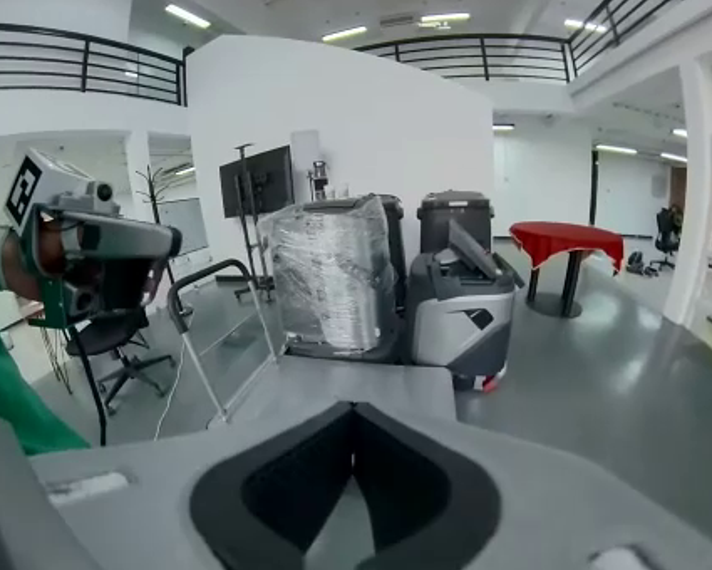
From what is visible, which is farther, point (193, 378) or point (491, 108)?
point (491, 108)

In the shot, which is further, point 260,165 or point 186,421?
point 260,165

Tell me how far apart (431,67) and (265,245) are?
144.43 inches

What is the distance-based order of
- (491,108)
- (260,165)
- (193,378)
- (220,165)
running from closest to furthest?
(193,378)
(491,108)
(260,165)
(220,165)

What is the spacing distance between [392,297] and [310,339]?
0.577 m

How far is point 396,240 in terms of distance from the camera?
6.730ft

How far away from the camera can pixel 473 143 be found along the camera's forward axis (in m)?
2.146

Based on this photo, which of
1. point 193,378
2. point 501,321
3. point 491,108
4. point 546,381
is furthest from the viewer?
point 491,108

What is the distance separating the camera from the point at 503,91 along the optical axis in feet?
9.337

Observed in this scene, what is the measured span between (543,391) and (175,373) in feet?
8.107

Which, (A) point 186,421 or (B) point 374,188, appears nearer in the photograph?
(A) point 186,421

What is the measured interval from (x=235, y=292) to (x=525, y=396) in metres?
3.074

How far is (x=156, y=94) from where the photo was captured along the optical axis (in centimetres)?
249.8

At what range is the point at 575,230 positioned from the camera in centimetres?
173.8

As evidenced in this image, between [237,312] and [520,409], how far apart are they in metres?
2.661

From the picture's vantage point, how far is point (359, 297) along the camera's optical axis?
133.4 centimetres

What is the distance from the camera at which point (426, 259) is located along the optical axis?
145.7 cm

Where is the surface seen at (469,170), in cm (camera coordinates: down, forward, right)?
(-113.1, 224.6, 112.9)

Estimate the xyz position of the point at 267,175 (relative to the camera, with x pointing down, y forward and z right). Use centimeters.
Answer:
(-117.3, 250.1, -95.6)

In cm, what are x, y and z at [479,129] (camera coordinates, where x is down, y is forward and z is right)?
(-150.5, 208.1, 121.1)

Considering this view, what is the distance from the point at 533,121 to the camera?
3.655m

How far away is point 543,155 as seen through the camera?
3.828 m

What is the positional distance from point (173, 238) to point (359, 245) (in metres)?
1.130
